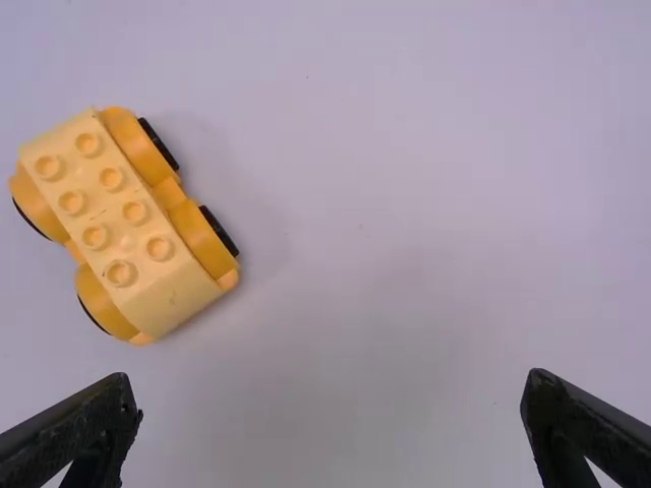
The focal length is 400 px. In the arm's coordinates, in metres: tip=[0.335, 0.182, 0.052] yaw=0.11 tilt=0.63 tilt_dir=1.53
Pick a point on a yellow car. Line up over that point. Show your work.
Yellow car: at (122, 224)
Spot straight below the gripper: (309, 358)
Error right in the picture ≈ -0.070 m
Error up in the picture ≈ 0.053 m
Picture right, in the arm's axes = (cos(yaw), sin(yaw)) = (cos(0.11), sin(0.11)) = (0.994, 0.110)
Picture up, in the arm's axes = (-sin(yaw), cos(yaw)) = (-0.110, 0.994)
Move = error right * picture right + error up * picture up = -0.070 * (0.994, 0.110) + 0.053 * (-0.110, 0.994) = (-0.075, 0.045) m
New position = tip + move = (0.335, 0.182) + (-0.075, 0.045) = (0.260, 0.227) m
Length of the move = sqrt((-0.075)^2 + 0.045^2) = 0.087 m
Lined up before the move (within 0.02 m)? 0.087 >= 0.02, so no
